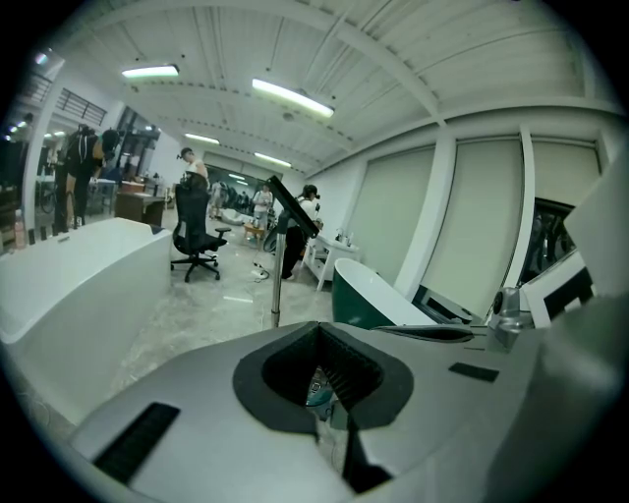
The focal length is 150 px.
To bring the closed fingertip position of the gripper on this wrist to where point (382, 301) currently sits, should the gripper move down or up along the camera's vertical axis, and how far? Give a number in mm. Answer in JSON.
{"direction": "down", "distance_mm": 522}

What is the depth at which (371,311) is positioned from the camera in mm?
1064

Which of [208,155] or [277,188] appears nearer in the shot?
[277,188]

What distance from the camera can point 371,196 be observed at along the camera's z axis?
260.3 cm

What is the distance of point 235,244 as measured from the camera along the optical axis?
3.10 metres

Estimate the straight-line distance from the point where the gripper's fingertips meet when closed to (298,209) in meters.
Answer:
0.46

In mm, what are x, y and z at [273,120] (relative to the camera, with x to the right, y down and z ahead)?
(-976, -2893, 2663)

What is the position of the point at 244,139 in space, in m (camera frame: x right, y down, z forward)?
(-2.214, -3.339, 3.652)

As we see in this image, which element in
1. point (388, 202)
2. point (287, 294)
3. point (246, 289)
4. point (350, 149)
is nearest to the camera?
point (246, 289)

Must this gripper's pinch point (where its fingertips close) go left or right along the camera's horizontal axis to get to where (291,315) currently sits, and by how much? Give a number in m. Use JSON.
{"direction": "left", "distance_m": 0.281}

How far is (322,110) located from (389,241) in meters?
2.14

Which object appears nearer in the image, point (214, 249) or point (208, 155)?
point (214, 249)

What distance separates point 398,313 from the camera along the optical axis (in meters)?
1.30

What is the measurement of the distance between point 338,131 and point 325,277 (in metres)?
2.91

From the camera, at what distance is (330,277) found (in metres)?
2.32

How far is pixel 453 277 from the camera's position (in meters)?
1.20

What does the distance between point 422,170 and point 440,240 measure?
1.08 meters

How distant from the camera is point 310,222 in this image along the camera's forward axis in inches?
21.87

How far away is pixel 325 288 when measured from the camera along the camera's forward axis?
245.4 cm

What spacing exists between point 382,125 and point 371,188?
1156 millimetres

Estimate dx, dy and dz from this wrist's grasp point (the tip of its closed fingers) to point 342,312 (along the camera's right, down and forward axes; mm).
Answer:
(233, 560, 1225)

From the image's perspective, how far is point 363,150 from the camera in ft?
9.27

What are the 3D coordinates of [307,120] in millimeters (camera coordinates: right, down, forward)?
(-194, -2504, 2365)

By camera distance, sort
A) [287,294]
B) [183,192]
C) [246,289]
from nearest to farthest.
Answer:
[183,192] < [246,289] < [287,294]

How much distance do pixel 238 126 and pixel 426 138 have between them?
14.337 feet

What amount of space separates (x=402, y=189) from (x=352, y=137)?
1674 millimetres

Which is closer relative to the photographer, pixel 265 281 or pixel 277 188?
pixel 277 188
